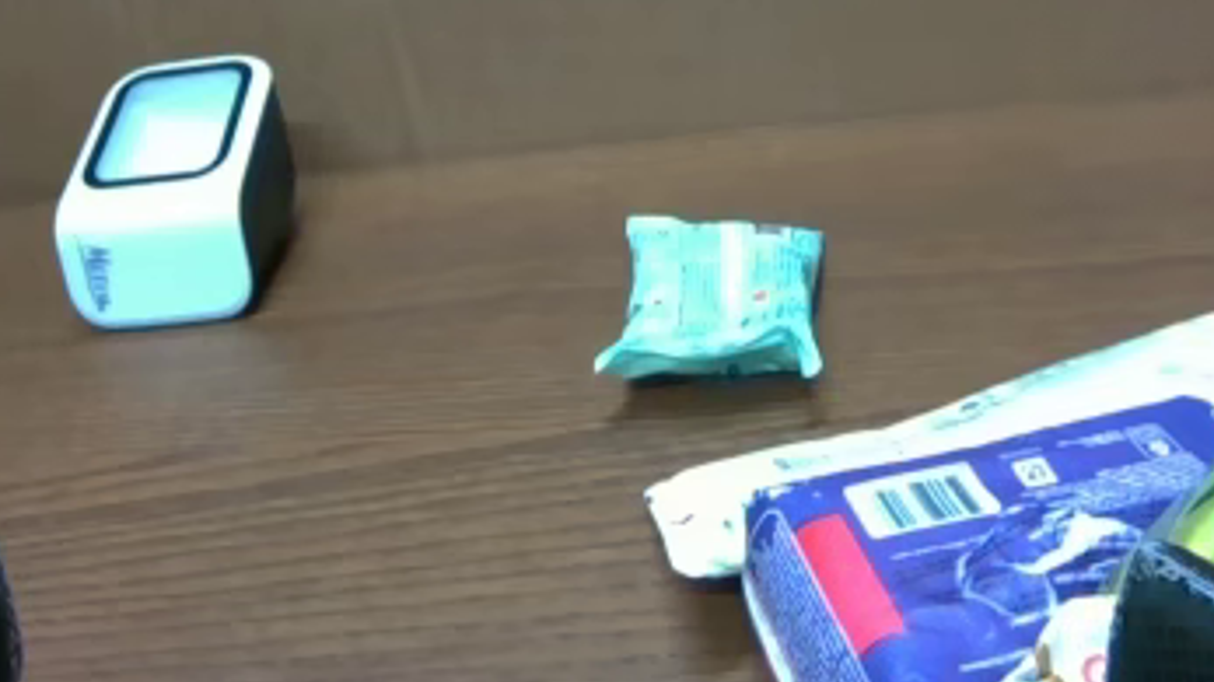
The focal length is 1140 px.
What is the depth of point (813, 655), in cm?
25.0
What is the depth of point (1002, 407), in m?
0.319
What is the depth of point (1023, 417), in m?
0.309
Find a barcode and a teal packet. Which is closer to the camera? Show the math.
Barcode: pixel (935, 494), depth ≈ 27.4 cm
Teal packet: pixel (725, 274), depth ≈ 44.1 cm
Comparison: 27.4 < 44.1
Answer: barcode
